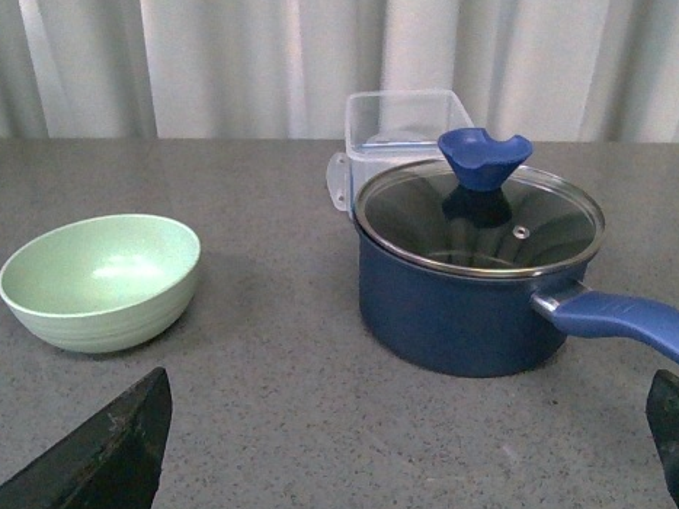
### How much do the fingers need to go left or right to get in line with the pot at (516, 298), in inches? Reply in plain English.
For the fingers to line up with the pot at (516, 298), the hand should shift 3 in right.

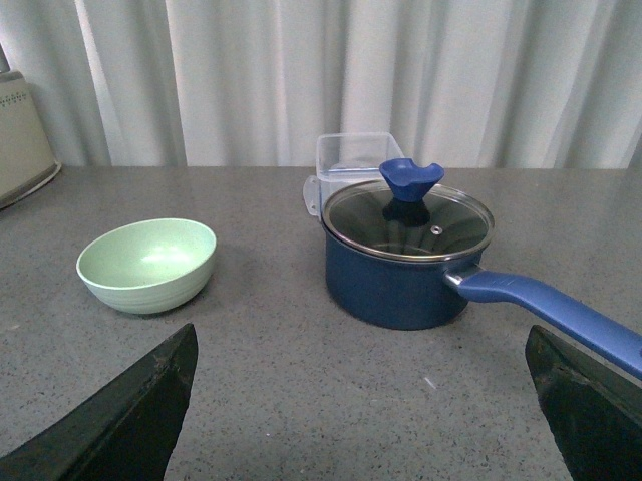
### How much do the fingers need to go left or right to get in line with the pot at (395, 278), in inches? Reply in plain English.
For the fingers to line up with the pot at (395, 278), the hand should shift 2 in right.

